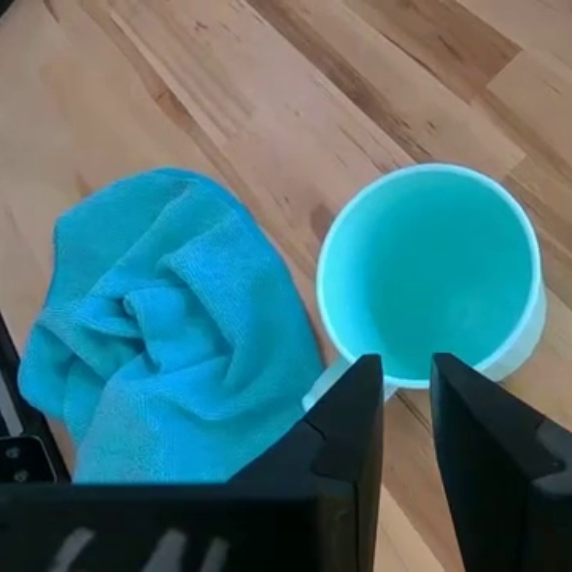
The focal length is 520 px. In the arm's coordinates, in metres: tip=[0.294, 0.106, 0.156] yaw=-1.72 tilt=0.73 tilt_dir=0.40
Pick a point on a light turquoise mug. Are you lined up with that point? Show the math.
Light turquoise mug: at (428, 262)
Going straight down, the gripper lands at: (524, 398)
Gap right in the picture ≈ -0.041 m
Gap up in the picture ≈ 0.069 m
Picture right, in the arm's axes = (cos(yaw), sin(yaw)) = (cos(-1.72), sin(-1.72)) = (-0.149, -0.989)
Picture up, in the arm's axes = (-sin(yaw), cos(yaw)) = (0.989, -0.149)
Move = gap right × picture right + gap up × picture up = -0.041 × (-0.149, -0.989) + 0.069 × (0.989, -0.149) = (0.074, 0.030) m
New position = tip + move = (0.294, 0.106) + (0.074, 0.030) = (0.368, 0.136) m
Distance to move = √(0.074² + 0.030²) = 0.080 m
Lined up (within 0.02 m)? 0.080 ≥ 0.02, so no
